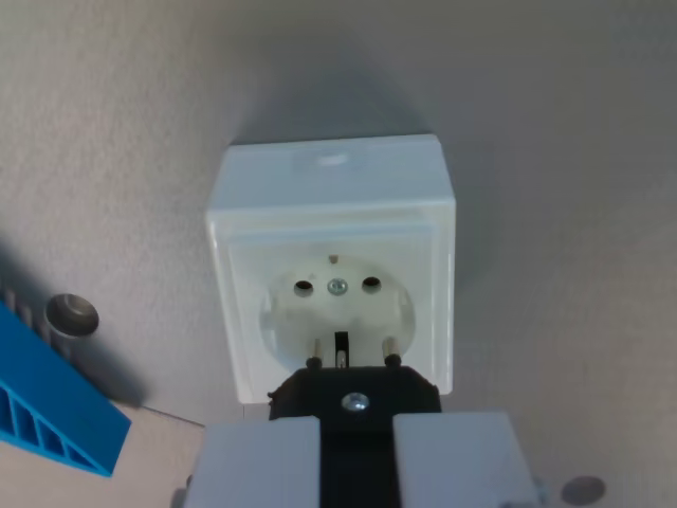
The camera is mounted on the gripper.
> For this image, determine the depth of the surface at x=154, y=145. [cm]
19.5 cm.
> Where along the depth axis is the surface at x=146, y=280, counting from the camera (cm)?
The camera is 21.9 cm from the surface at x=146, y=280.
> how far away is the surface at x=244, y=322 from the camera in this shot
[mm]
Depth: 165 mm.
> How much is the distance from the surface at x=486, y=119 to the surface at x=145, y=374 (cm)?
~15.1 cm
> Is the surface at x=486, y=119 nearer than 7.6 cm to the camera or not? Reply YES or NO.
NO
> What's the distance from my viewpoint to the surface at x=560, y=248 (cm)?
Approximately 20.9 cm.
